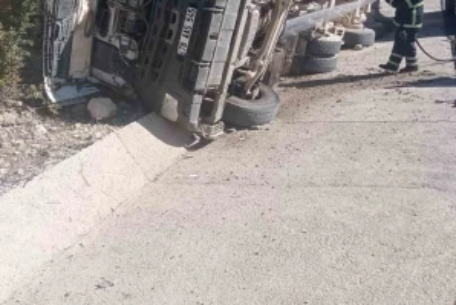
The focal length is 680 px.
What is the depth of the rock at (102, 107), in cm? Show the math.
Endpoints: (86, 109), (117, 109)
Real size ≈ 25.3 cm
Size in the image = 117 − 86 = 31 px
Distance from the camera = focal length × real size ÷ size in the image = 680 × 25.3 ÷ 31 = 555.0 cm
